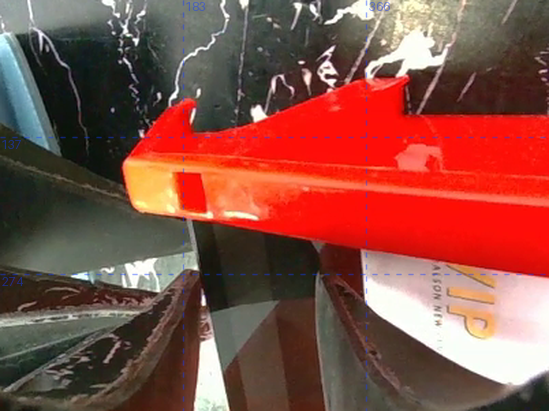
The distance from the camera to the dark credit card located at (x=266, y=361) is 16 centimeters.
